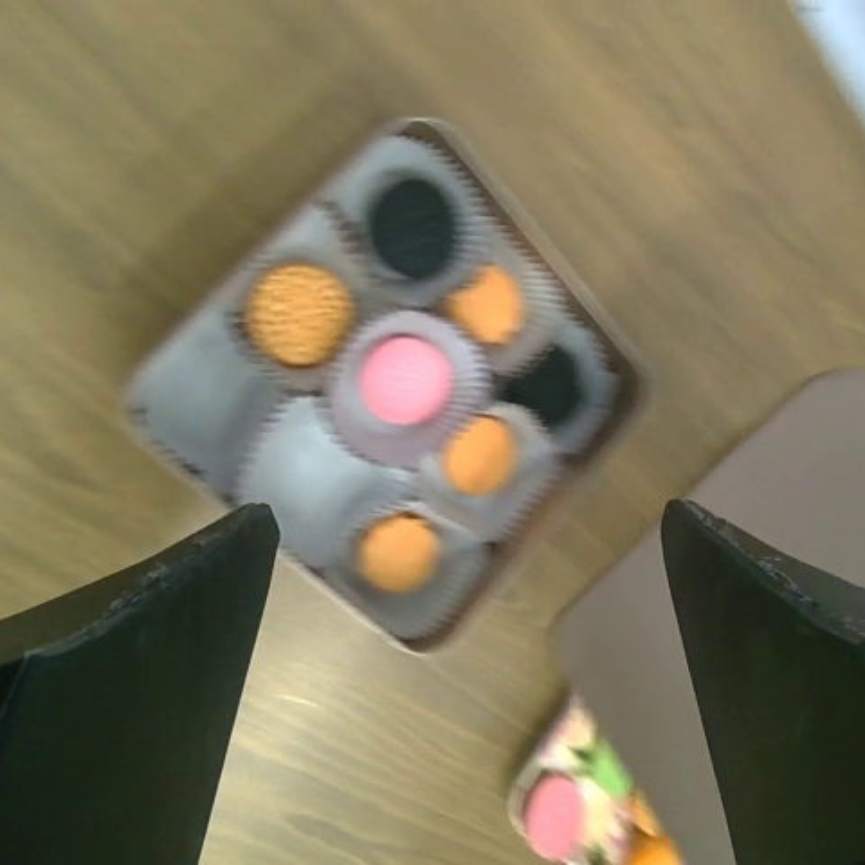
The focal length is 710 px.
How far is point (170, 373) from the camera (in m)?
0.321
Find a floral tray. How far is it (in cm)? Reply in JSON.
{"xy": [586, 802], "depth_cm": 44.3}
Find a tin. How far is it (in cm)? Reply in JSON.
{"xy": [181, 424], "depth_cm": 31.9}
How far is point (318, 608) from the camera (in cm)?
36.5
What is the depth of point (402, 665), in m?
0.387
